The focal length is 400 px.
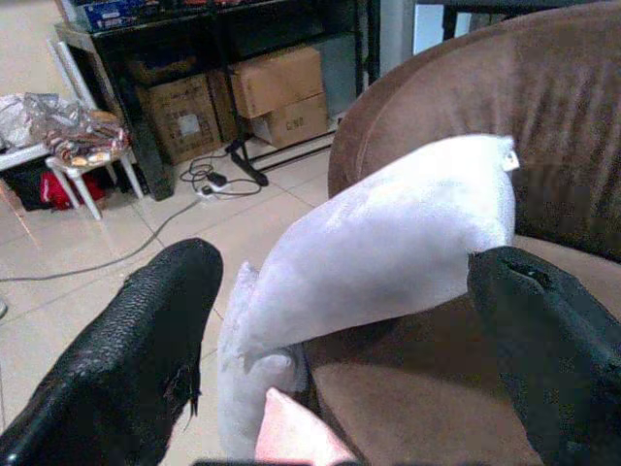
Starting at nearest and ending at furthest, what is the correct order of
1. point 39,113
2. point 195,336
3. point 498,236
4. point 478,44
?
point 195,336 < point 498,236 < point 478,44 < point 39,113

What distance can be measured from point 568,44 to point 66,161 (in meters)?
1.681

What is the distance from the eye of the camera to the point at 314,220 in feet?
1.650

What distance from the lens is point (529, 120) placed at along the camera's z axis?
0.673 m

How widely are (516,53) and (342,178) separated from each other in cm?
36.8

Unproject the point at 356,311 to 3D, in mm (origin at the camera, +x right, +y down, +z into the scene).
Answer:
(50, 94, 472)

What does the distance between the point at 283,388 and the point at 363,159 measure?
39.4 centimetres

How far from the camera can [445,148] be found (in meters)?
0.489

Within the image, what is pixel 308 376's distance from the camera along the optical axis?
2.047 feet

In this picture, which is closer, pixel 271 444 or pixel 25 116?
pixel 271 444

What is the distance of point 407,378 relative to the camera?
20.06 inches

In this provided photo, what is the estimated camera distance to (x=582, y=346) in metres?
0.062

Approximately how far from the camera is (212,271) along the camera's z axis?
100mm

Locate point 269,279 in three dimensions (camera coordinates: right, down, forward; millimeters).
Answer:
(-63, 64, 542)

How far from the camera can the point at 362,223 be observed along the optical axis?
44.3 cm

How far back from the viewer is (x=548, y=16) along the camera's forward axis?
0.688m

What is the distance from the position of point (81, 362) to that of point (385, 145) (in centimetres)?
65.9

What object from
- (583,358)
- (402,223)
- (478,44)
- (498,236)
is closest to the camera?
(583,358)

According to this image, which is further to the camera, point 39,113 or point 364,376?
point 39,113

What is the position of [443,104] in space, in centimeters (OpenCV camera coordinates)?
(22.4, -22.3, 68.5)

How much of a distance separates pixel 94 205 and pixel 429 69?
5.005ft

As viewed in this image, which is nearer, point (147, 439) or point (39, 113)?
point (147, 439)

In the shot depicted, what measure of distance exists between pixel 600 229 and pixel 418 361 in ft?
1.348
